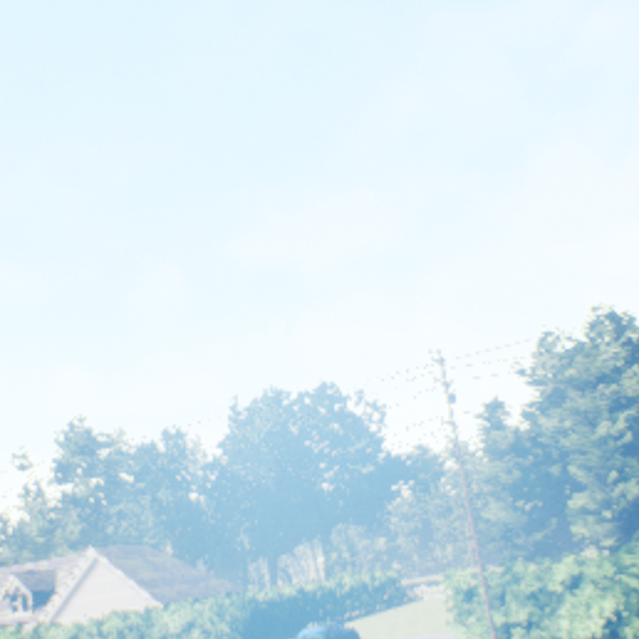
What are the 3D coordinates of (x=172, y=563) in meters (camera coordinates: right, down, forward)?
(-10.86, 18.16, 55.44)

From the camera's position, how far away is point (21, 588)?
5398cm

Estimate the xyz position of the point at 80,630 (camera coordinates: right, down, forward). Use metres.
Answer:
(-12.29, 16.15, 38.34)

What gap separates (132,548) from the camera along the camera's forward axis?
179 ft

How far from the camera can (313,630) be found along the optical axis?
36.3 meters

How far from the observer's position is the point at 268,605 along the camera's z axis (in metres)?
52.9

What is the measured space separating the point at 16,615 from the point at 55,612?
3.96 metres

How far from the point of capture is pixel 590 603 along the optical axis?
29764 millimetres

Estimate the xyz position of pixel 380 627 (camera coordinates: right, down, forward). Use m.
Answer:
(3.78, 20.39, 49.83)

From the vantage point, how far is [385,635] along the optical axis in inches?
1749

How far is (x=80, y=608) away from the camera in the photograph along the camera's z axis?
51.2 metres

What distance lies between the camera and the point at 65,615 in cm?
5159

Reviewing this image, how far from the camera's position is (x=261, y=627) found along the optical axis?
5135 cm
